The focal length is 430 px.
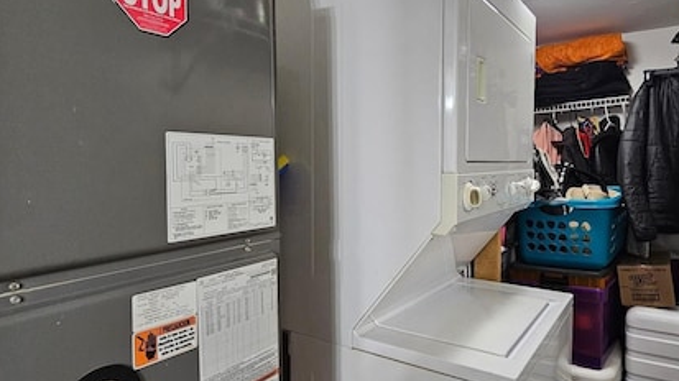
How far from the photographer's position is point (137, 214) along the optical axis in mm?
719

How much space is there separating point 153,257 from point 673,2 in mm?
3118

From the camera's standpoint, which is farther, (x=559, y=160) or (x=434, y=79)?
(x=559, y=160)

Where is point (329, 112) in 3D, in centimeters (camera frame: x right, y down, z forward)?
(-2, -25, 137)

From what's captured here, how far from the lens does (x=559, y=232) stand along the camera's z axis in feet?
6.63

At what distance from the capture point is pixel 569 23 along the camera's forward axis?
276 centimetres

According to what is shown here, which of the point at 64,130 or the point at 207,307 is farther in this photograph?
the point at 207,307

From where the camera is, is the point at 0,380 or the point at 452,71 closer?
the point at 0,380

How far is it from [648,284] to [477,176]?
149 cm

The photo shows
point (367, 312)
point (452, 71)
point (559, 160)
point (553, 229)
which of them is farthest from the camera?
point (559, 160)

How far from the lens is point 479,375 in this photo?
3.48ft

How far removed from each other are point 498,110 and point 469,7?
1.18 ft

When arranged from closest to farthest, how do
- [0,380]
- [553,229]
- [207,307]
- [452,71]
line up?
[0,380] → [207,307] → [452,71] → [553,229]

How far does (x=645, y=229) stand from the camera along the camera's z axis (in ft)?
6.61

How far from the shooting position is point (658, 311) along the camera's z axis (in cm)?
195

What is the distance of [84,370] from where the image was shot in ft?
2.21

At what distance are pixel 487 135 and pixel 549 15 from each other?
6.29ft

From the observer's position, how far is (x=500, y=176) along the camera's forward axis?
1.38 metres

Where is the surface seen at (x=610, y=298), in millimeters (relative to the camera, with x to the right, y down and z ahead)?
(1422, 564, 2056)

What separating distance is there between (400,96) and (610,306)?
1.76 meters

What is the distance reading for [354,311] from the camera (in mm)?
1348

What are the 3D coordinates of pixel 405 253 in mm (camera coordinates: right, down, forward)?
(200, 184, 1237)

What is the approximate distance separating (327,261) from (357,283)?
13cm
